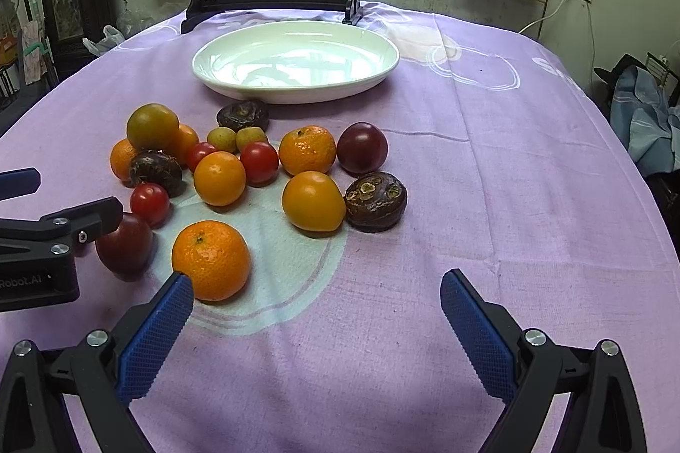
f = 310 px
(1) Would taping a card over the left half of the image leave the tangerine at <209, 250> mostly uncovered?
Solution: No.
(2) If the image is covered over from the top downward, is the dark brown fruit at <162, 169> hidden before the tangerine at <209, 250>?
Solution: Yes.
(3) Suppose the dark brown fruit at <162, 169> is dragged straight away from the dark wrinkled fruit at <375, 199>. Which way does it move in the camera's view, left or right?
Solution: Left.
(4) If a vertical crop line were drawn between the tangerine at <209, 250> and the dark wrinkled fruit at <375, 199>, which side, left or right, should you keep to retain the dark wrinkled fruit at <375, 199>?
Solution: Right.
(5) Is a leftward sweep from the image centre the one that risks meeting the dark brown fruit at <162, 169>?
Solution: Yes.
